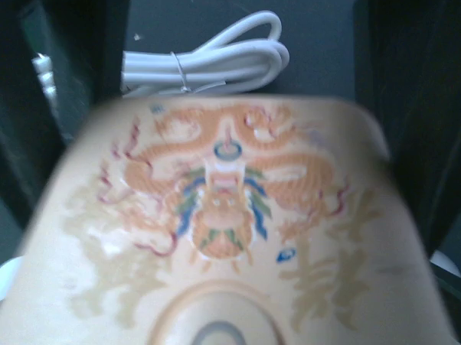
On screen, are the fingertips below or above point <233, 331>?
The fingertips appear above point <233, 331> in the frame.
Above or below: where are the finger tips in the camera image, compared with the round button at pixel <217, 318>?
The finger tips appear above the round button at pixel <217, 318> in the camera image.
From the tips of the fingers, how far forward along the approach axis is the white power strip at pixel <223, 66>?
0.130 meters along the approach axis.
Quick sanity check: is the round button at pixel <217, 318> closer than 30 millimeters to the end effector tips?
no
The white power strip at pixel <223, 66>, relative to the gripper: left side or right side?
That's left.
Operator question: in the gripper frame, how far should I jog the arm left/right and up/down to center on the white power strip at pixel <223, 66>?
Shift 0.017 meters left and 0.043 meters up.
